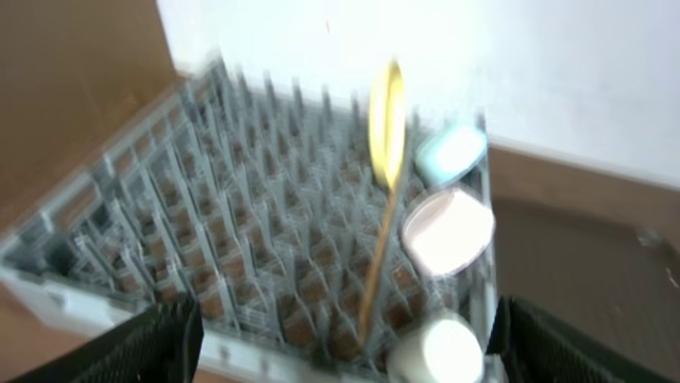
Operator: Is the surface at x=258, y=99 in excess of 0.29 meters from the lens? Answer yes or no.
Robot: yes
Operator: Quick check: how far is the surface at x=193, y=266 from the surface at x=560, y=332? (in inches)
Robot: They're about 17.2 inches apart.
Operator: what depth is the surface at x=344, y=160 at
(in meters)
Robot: 0.592 meters.
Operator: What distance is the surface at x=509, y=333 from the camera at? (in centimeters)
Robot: 8.8 centimeters.
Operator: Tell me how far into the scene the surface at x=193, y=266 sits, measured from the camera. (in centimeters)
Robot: Close to 43.5 centimeters.
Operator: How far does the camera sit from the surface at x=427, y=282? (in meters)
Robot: Approximately 0.442 meters.
